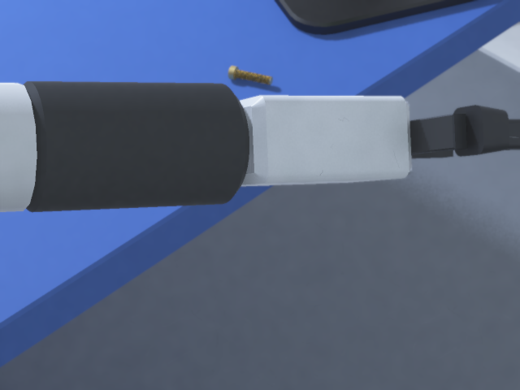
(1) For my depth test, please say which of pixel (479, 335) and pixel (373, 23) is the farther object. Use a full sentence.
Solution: Comparing pixel (373, 23) and pixel (479, 335), the more distant object is pixel (479, 335).
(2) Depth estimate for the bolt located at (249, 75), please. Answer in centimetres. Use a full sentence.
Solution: The range from the camera to the bolt located at (249, 75) is 73.3 centimetres.
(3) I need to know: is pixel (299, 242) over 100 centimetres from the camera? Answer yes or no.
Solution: Yes.
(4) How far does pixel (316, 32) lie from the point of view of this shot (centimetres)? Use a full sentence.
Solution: Pixel (316, 32) is at a depth of 77.6 centimetres.
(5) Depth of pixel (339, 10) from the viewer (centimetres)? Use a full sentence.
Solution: Looking through the camera, pixel (339, 10) is about 78.4 centimetres away.
